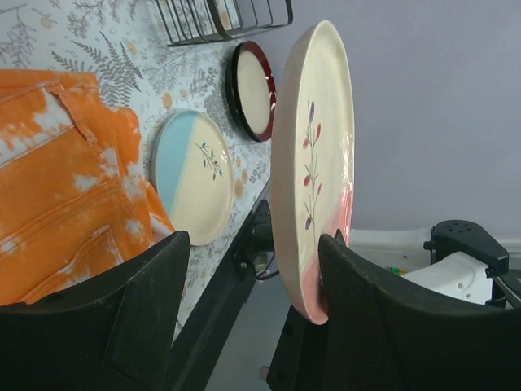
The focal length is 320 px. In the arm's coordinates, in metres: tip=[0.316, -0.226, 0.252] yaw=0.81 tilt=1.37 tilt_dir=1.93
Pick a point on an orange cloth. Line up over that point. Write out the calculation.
Orange cloth: pixel (80, 211)
Going straight down, the gripper lands at: (11, 244)
Offset right in the picture ≈ 0.053 m
Offset up in the picture ≈ 0.033 m
Picture right, in the arm's axes = (cos(yaw), sin(yaw)) = (cos(0.81), sin(0.81)) = (0.689, 0.724)
Picture up, in the arm's axes = (-sin(yaw), cos(yaw)) = (-0.724, 0.689)
Move = offset right × picture right + offset up × picture up = 0.053 × (0.689, 0.724) + 0.033 × (-0.724, 0.689) = (0.013, 0.061) m
Goal = tip + move = (0.316, -0.226) + (0.013, 0.061) = (0.329, -0.165) m
Distance to move = √(0.013² + 0.061²) = 0.062 m
Lined up before moving (within 0.02 m)? 0.062 ≥ 0.02, so no
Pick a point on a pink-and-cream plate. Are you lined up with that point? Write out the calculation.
Pink-and-cream plate: pixel (313, 125)
Going straight down, the gripper lands at: (11, 244)
Offset right in the picture ≈ 0.035 m
Offset up in the picture ≈ 0.065 m
Picture right, in the arm's axes = (cos(yaw), sin(yaw)) = (cos(0.81), sin(0.81)) = (0.689, 0.724)
Picture up, in the arm's axes = (-sin(yaw), cos(yaw)) = (-0.724, 0.689)
Move = offset right × picture right + offset up × picture up = 0.035 × (0.689, 0.724) + 0.065 × (-0.724, 0.689) = (-0.023, 0.070) m
Goal = tip + move = (0.316, -0.226) + (-0.023, 0.070) = (0.293, -0.156) m
Distance to move = √((-0.023)² + 0.070²) = 0.074 m
Lined up (within 0.02 m)? 0.074 ≥ 0.02, so no
